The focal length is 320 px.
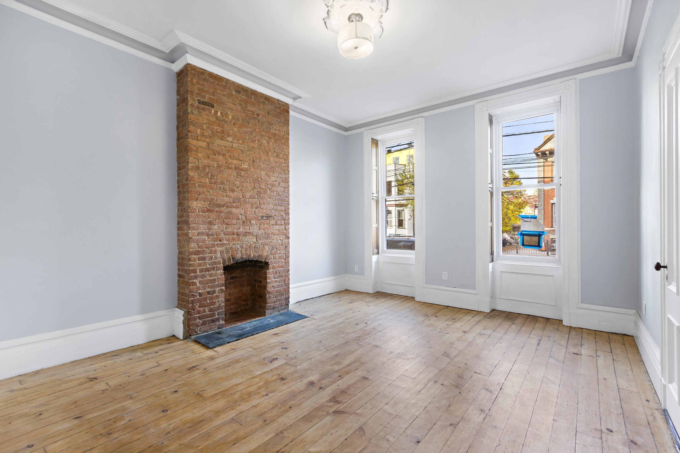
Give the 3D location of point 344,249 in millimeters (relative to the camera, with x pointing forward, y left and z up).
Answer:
(5949, -78, -432)

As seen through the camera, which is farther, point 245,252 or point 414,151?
point 414,151

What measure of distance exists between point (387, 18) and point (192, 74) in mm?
2089

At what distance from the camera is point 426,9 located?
8.99 ft

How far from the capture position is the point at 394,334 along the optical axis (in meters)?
3.54

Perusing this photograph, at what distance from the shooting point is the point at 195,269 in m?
3.42

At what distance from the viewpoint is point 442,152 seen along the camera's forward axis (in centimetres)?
482

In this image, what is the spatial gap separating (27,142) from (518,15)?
434 centimetres

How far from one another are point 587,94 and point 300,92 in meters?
3.50

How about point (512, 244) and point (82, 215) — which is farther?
point (512, 244)

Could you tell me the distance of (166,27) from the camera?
3.02 meters

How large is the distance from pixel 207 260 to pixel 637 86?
487 cm

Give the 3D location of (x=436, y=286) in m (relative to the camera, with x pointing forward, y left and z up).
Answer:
(4.88, -1.48, -0.92)

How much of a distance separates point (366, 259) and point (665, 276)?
12.9ft

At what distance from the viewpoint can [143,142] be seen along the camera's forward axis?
130 inches

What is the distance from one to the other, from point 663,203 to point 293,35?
3317 millimetres

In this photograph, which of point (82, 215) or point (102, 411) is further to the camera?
point (82, 215)

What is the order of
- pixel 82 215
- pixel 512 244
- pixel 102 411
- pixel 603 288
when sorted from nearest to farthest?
pixel 102 411 → pixel 82 215 → pixel 603 288 → pixel 512 244

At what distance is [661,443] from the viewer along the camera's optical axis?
177 centimetres

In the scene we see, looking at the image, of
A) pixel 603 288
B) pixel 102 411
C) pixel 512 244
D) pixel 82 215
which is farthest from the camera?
pixel 512 244

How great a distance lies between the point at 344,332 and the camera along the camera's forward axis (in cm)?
362

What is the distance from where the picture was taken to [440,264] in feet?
15.9

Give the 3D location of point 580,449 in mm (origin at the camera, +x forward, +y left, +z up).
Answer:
(1731, -1306, -1215)
